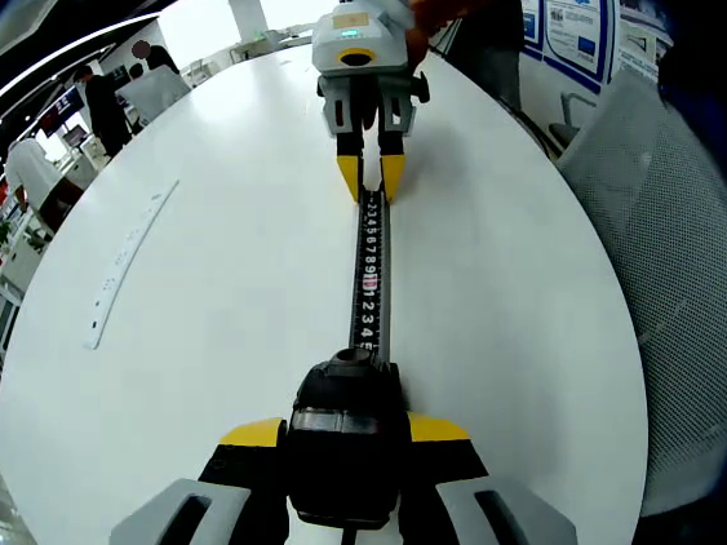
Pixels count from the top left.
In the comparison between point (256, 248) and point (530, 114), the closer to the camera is point (256, 248).
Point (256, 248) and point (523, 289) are 24 cm apart.
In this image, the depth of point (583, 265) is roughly 20 cm.
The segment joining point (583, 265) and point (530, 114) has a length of 280 cm.
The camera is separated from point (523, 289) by 20 cm.
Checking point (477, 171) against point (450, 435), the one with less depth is point (450, 435).
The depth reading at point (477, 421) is 15 cm.
